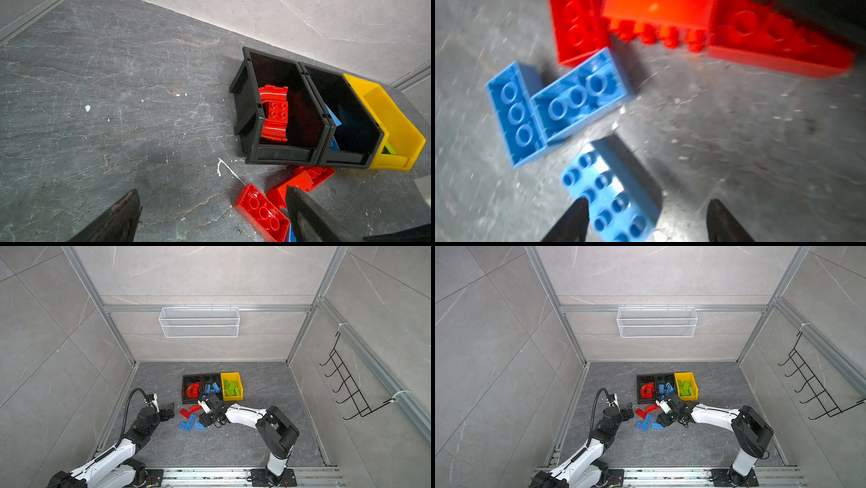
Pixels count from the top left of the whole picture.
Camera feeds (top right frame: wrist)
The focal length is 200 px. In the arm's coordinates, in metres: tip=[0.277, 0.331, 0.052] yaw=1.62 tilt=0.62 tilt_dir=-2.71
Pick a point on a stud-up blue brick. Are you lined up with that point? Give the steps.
Stud-up blue brick: pixel (613, 206)
Spot straight below the gripper: (661, 181)
Error right in the picture ≈ -0.026 m
Error up in the picture ≈ -0.010 m
Picture right, in the arm's axes = (cos(yaw), sin(yaw)) = (cos(1.62), sin(1.62)) = (-0.049, 0.999)
Picture up, in the arm's axes = (-sin(yaw), cos(yaw)) = (-0.999, -0.049)
Move = error right × picture right + error up × picture up = -0.026 × (-0.049, 0.999) + (-0.010) × (-0.999, -0.049) = (0.011, -0.025) m
Goal = tip + move = (0.277, 0.331) + (0.011, -0.025) = (0.288, 0.306) m
Length of the move = √(0.011² + (-0.025)²) = 0.027 m
Lined up (within 0.02 m)? 0.027 ≥ 0.02, so no
